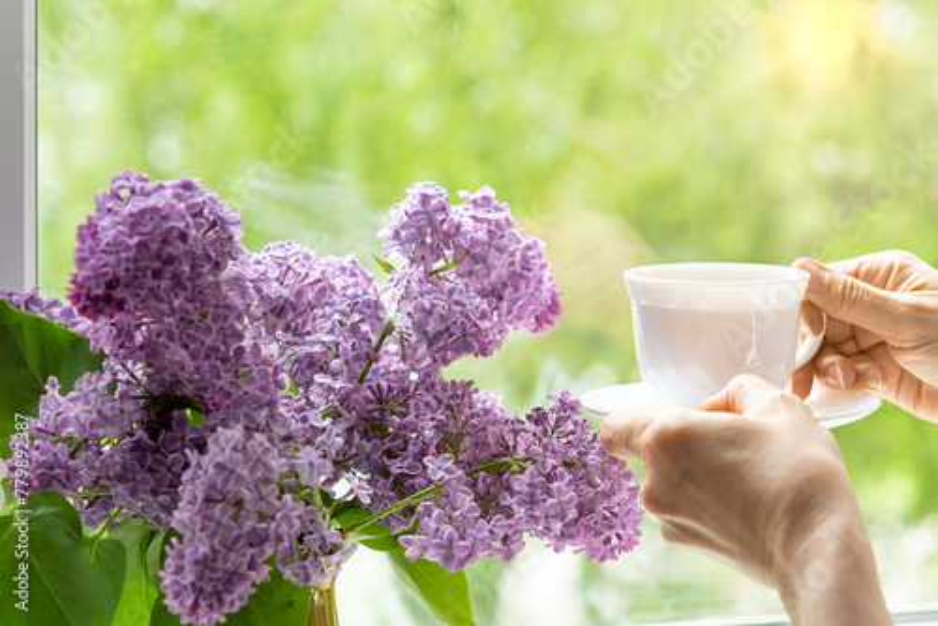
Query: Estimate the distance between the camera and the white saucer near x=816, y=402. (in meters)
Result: 0.807
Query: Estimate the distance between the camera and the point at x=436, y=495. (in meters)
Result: 0.655
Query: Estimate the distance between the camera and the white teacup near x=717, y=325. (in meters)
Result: 0.710
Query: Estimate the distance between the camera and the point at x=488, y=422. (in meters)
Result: 0.687
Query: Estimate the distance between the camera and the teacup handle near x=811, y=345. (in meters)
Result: 0.774
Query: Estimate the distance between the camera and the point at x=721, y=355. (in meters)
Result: 0.718
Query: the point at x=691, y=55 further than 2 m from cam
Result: no
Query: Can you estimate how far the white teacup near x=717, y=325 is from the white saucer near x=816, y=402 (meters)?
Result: 0.125
